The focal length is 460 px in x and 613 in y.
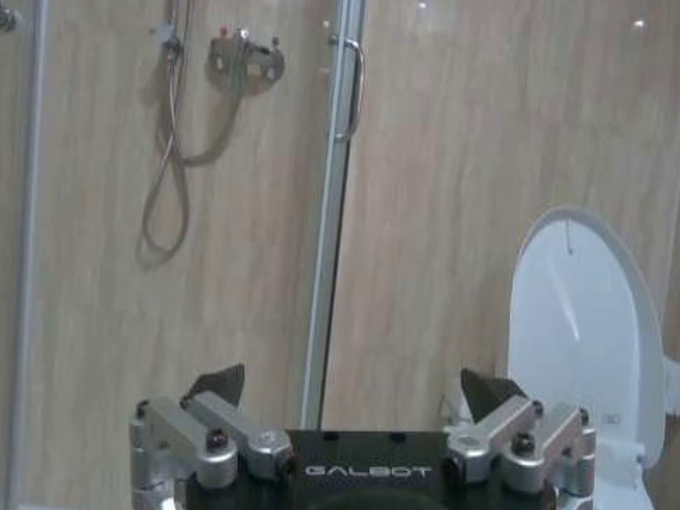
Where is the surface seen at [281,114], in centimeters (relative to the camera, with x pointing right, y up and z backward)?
(-16.7, 31.0, -132.3)

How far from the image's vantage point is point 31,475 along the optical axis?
1.278 meters

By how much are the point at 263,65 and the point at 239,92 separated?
0.295 feet

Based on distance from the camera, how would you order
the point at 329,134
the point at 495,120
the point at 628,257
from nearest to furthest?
the point at 329,134
the point at 628,257
the point at 495,120

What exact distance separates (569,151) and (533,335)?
54.6cm

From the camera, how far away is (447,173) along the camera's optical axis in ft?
4.572

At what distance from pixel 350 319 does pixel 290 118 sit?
1.568 ft

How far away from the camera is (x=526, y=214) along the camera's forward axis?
1429 millimetres

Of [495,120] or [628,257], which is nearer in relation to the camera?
[628,257]

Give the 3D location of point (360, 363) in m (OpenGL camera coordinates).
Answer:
(0.063, -0.238, -1.387)

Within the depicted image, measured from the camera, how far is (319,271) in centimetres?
96.2

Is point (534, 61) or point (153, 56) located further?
point (534, 61)

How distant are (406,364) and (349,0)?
0.819 metres

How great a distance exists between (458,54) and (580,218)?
0.501 metres

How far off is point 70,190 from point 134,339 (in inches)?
14.08

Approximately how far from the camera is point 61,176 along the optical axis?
1.256 m

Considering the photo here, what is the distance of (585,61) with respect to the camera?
142.4cm

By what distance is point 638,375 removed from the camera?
1169 millimetres

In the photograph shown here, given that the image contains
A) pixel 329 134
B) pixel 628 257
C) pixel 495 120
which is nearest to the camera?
pixel 329 134

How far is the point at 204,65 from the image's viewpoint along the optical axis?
1.290 metres

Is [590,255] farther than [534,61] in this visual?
No

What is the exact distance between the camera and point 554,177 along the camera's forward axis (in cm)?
143.6

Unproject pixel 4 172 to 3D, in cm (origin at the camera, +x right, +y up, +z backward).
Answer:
(-86.3, 16.1, -115.9)
